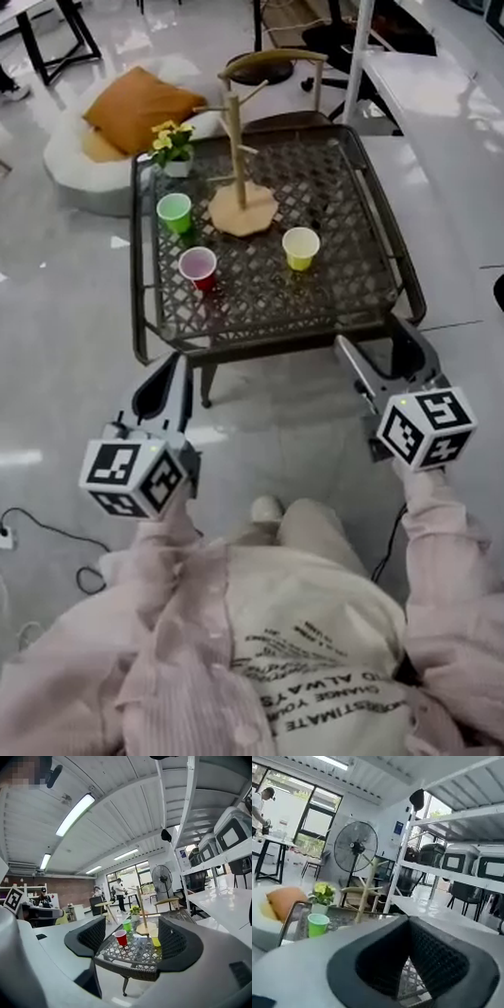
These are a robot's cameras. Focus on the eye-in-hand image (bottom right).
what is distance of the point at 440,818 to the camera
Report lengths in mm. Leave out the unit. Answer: 960
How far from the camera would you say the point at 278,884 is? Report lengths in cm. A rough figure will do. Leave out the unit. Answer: 249
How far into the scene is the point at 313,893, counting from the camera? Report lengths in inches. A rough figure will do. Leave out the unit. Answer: 25
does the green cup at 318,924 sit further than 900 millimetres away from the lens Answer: No
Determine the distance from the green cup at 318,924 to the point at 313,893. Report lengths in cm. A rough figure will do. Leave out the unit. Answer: 21
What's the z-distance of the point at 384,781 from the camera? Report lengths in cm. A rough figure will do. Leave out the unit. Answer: 300
